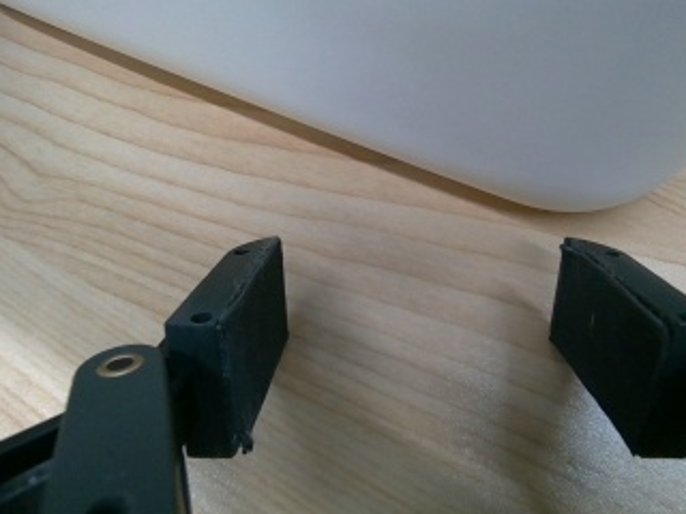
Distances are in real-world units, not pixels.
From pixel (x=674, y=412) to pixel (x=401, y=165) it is 8.8 cm.
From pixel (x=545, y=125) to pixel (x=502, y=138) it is 1.0 cm.
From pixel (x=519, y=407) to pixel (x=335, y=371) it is 4.0 cm.
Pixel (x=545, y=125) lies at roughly 8.5 cm from the camera.
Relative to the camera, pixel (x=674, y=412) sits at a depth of 5.8 cm.
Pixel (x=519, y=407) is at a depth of 9.5 cm.
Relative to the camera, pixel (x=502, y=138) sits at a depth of 9.3 cm.
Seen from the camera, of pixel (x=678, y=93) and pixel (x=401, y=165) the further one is pixel (x=401, y=165).
